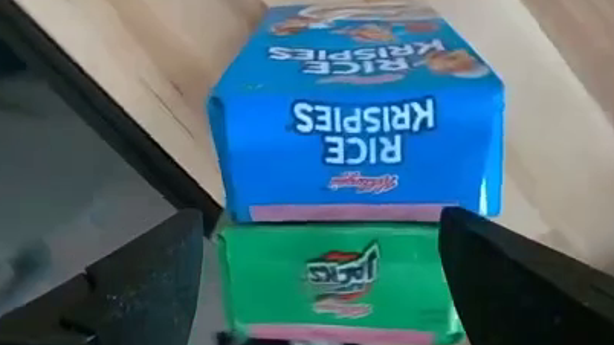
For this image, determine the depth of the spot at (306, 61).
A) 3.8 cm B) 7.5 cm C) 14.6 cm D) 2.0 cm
C
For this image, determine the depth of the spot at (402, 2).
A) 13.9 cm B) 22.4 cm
B
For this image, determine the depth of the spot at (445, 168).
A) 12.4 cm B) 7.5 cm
A
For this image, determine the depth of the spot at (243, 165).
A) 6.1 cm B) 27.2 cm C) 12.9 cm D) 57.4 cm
C
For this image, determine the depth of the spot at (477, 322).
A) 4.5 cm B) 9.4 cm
B
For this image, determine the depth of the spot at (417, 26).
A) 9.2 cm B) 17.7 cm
B
